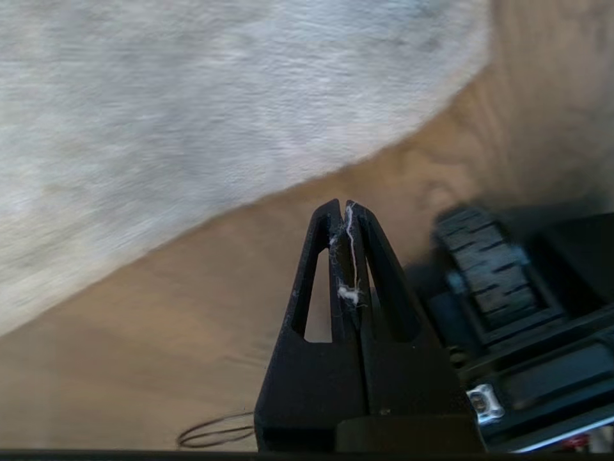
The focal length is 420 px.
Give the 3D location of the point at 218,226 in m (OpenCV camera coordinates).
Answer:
(-0.088, -0.004, 0.416)

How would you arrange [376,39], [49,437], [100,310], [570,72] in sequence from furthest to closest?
[49,437] > [100,310] > [570,72] > [376,39]

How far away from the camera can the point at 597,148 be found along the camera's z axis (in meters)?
0.500

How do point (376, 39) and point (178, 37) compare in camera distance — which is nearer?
point (178, 37)

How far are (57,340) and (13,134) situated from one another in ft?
0.970

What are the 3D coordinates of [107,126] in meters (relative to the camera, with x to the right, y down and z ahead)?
(-0.141, -0.073, 0.295)

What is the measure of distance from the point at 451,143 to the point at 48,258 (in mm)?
397

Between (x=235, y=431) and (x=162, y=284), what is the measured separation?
1.978ft

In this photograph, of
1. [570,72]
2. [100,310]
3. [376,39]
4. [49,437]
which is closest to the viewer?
[376,39]

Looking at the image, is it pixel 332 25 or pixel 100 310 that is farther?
pixel 100 310

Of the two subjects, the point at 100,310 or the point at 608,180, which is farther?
the point at 608,180

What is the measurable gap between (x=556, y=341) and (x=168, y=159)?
1.174ft

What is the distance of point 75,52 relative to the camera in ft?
0.831

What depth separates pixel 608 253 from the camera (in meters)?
0.447

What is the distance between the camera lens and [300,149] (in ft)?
1.152

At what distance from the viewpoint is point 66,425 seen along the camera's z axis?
2.239 ft

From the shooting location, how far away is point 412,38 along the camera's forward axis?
30.0cm

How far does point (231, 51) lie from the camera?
27.8 cm

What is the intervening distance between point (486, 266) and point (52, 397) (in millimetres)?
609

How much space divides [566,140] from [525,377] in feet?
0.918

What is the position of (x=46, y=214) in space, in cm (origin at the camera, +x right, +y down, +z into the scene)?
(-21.1, -1.3, 33.7)

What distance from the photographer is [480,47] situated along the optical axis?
1.101ft

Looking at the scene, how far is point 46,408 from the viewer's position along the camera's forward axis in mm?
615
